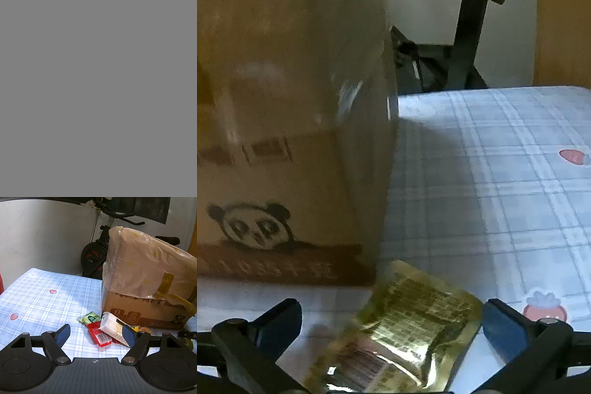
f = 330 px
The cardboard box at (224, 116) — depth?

Approx. 0.114m.

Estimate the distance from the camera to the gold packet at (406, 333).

Approx. 0.150m.

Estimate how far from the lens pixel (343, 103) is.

Approx. 0.124m.

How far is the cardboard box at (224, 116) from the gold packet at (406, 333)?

Approx. 0.126m.

